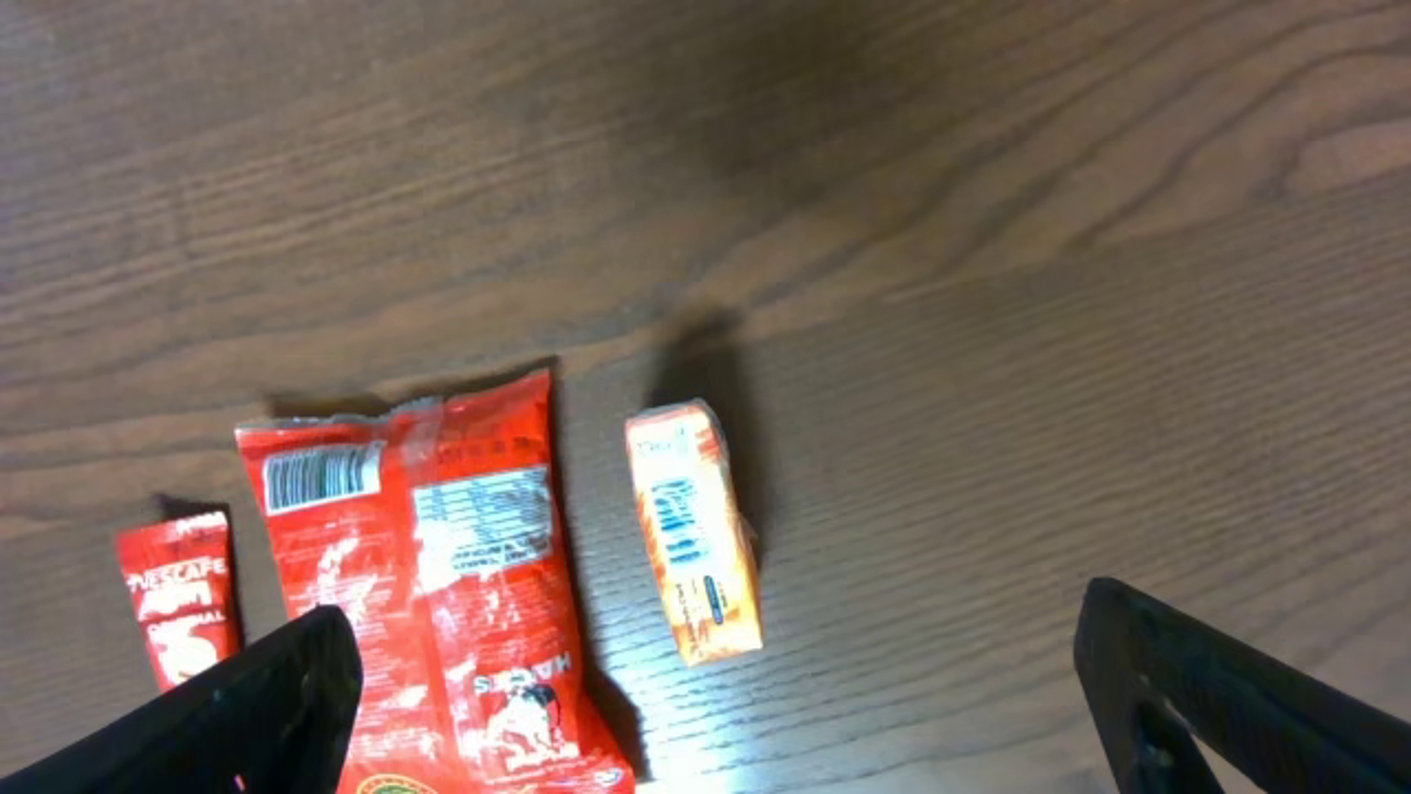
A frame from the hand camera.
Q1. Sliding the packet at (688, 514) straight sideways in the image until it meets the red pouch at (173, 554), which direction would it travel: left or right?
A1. left

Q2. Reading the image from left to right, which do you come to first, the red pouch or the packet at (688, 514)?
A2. the red pouch

